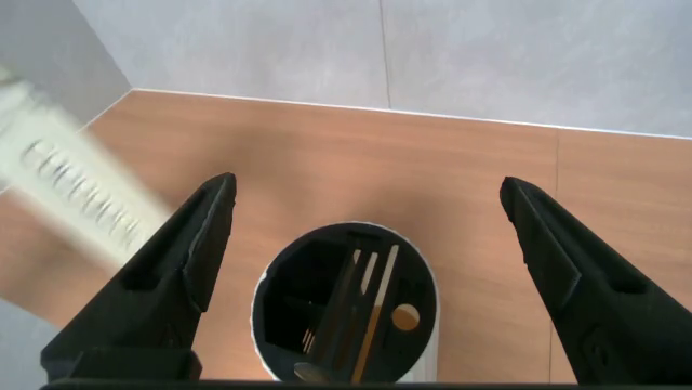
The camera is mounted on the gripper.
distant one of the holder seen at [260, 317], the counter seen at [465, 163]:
the counter
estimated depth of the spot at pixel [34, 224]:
733 millimetres
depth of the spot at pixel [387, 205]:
607 millimetres
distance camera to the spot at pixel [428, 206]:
587 millimetres
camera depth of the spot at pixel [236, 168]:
733 millimetres
